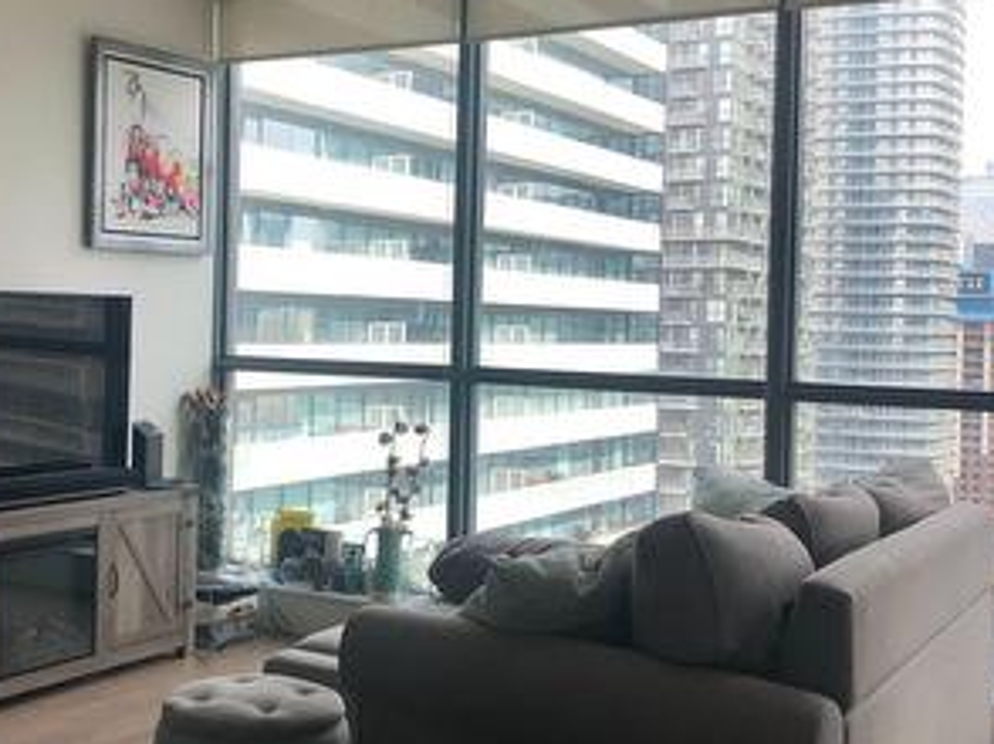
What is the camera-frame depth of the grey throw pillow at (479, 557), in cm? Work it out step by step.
Edges: (440, 599), (548, 537)
Real size parallel to the image plane ≈ 30.1 cm
Apparent size = √((548 - 440)² + (599 - 537)²) = 125 px
Focal length ≈ 1380 px
Depth = focal length × real size / apparent size = 1380 × 30.1 / 125 = 332.3 cm
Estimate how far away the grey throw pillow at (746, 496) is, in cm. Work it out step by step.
Edges: (692, 483), (787, 496)
Real size parallel to the image plane ≈ 28.0 cm
Apparent size = √((787 - 692)² + (496 - 483)²) = 96 px
Depth = focal length × real size / apparent size = 1380 × 28.0 / 96 = 402.5 cm
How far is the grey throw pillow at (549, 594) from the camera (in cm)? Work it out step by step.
Edges: (464, 605), (627, 615)
Real size parallel to the image plane ≈ 33.0 cm
Apparent size = √((627 - 464)² + (615 - 605)²) = 163 px
Depth = focal length × real size / apparent size = 1380 × 33.0 / 163 = 279.4 cm
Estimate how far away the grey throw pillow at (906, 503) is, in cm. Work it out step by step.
Edges: (879, 517), (947, 493)
Real size parallel to the image plane ≈ 19.0 cm
Apparent size = √((947 - 879)² + (517 - 493)²) = 72 px
Depth = focal length × real size / apparent size = 1380 × 19.0 / 72 = 364.2 cm
